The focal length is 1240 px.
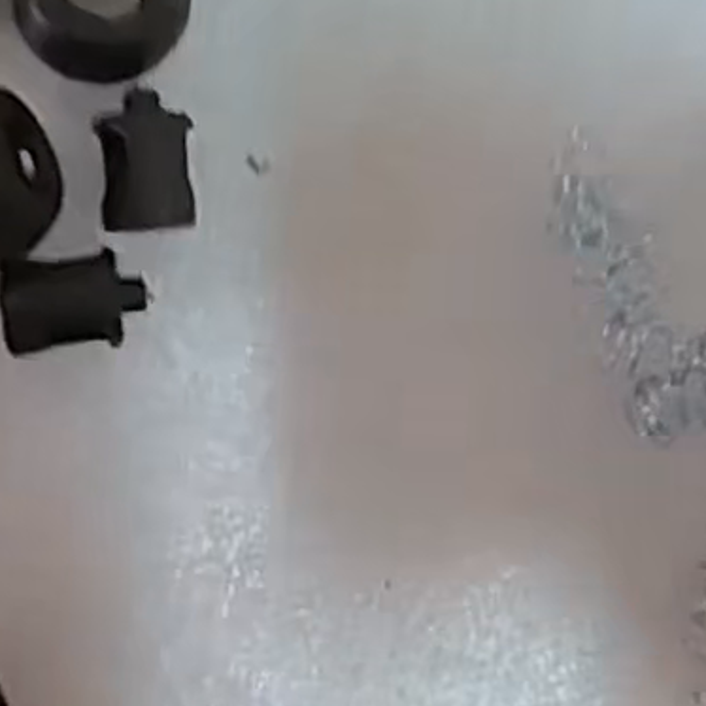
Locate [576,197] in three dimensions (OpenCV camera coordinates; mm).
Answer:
(24, -17, 136)

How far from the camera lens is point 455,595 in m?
0.141

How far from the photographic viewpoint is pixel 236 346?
137 mm

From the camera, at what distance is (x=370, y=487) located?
0.457 feet

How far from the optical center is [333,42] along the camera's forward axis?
13.5cm

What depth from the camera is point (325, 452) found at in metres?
0.139

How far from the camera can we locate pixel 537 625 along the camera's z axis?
14.0cm

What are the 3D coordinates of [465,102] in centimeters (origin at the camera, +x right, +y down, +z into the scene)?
(1.2, -2.8, 13.6)

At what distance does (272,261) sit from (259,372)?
12 millimetres

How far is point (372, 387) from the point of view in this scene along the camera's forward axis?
13.8 centimetres

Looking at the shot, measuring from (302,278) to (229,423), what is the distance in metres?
0.018

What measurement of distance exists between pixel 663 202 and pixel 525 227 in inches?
0.60

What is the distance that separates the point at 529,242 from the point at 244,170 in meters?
0.032

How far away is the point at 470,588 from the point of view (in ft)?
0.461

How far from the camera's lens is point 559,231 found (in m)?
0.136

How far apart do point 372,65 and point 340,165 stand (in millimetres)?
12

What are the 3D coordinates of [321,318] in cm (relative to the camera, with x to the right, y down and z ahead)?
(-0.4, -0.4, 13.7)

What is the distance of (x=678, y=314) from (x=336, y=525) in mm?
44
